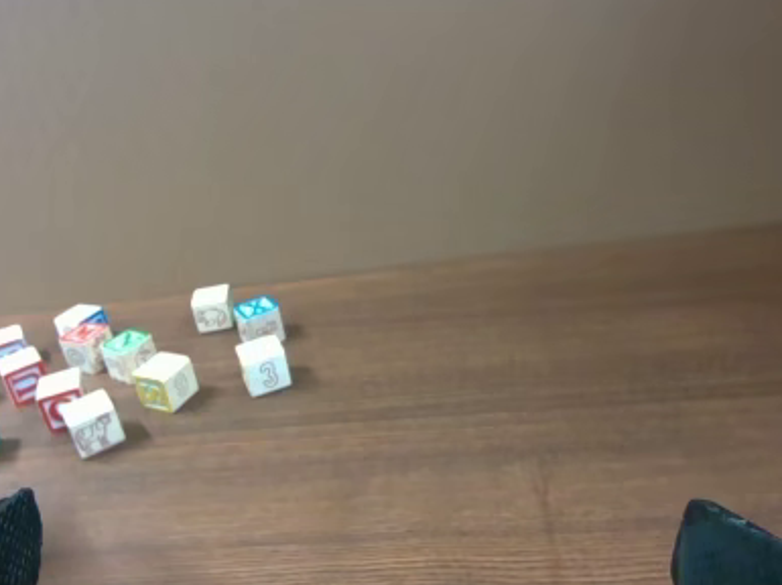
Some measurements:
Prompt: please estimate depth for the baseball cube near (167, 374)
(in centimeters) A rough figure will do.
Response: Depth: 46 cm.

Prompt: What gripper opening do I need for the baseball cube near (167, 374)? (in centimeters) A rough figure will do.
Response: 4 cm, roughly.

